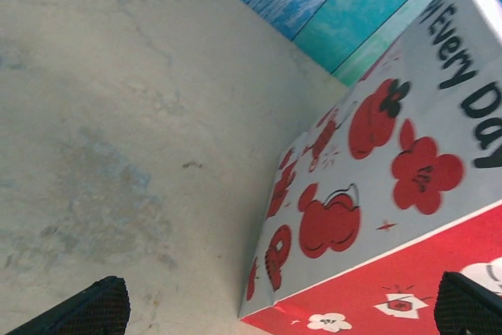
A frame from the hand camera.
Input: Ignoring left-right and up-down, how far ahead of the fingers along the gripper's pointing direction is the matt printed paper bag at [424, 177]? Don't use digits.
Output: Eight centimetres.
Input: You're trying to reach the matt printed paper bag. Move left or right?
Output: Right.
